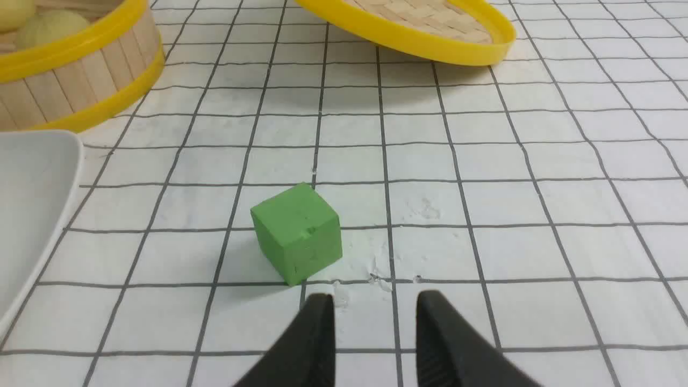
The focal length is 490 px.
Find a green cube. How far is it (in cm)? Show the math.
Pixel: (294, 216)
Edges: (277, 195), (321, 269)
Size in the image = √((321 - 277)² + (269 - 195)²) = 86 px
True size ≈ 4.7 cm
Depth = focal length · true size / size in the image = 490 · 4.7 / 86 = 26.8 cm
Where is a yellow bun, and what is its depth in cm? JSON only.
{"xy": [51, 26], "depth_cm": 35.8}
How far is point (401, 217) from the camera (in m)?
0.296
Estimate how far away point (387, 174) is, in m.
0.326
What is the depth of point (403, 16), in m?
0.458
